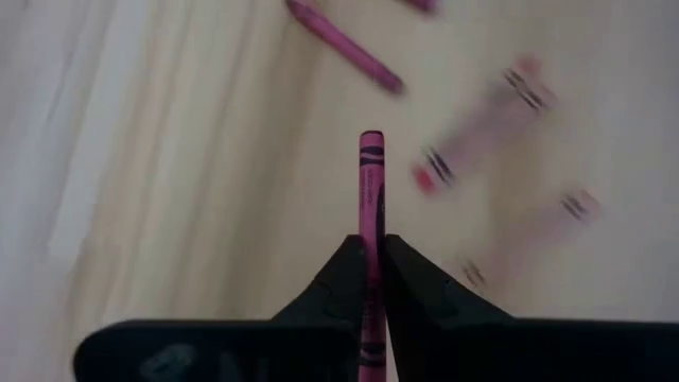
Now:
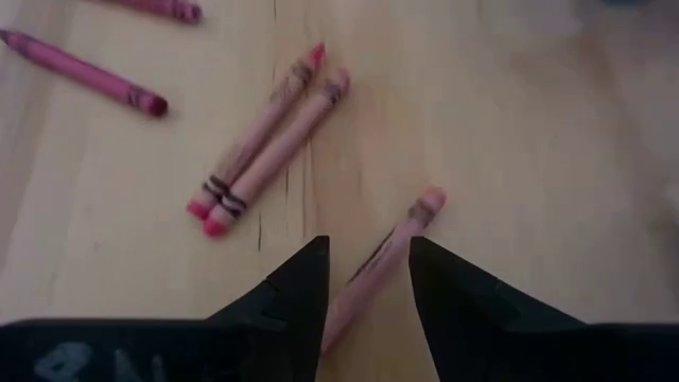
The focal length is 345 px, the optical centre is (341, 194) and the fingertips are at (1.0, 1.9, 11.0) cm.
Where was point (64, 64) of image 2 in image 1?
[332, 36]
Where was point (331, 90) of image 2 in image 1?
[533, 98]
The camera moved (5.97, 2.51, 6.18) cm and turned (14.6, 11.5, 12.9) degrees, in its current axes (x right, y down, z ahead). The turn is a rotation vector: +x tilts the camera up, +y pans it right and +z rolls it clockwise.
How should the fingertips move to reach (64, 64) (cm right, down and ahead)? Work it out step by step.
In image 1: (332, 36)
Lens distortion: small
Corrected for the turn = (332, 36) rotated by (-14.6, -11.5, -12.9) degrees = (241, 142)
Disparity in x = 241 − 64 = 177 px
Pixels from centre = 241 − 341 = -100 px
Depth = (focal length × move right − pixels from centre × move ahead) / disparity = (345 × 5.97 − (-100) × 6.18) / 177 = (2059.65 − (-618)) / 177 = 2677.65 / 177 = 15.1 cm
Right of the camera ≈ -12.3 cm
Down from the camera ≈ -5.8 cm
Offset = (right, down, depth) − fingertips = (-12.3, -5.8, 15.1) − (1.0, 1.9, 11.0) = (-13.3, -7.7, 4.1) cm
Between the fingers? no
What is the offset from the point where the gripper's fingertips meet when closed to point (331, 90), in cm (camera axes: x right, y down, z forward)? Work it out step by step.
In image 1: (533, 98)
Lens distortion: small
Corrected for the turn = (533, 98) rotated by (-14.6, -11.5, -12.9) degrees = (431, 164)
Disparity in x = 431 − 331 = 100 px
Pixels from centre = 431 − 341 = 90 px
Depth = (focal length × move right − pixels from centre × move ahead) / disparity = (345 × 5.97 − 90 × 6.18) / 100 = (2059.65 − 556.2) / 100 = 1503.45 / 100 = 15.0 cm
Right of the camera = (x − centre x) × depth / focal length = (331 − 341) × 15.0 / 345 = -0.4 cm
Down from the camera = (y − centre y) × depth / focal length = (90 − 194) × 15.0 / 345 = -4.5 cm
Offset = (right, down, depth) − fingertips = (-0.4, -4.5, 15.0) − (1.0, 1.9, 11.0) = (-1.4, -6.4, 4.0) cm
Between the fingers? no
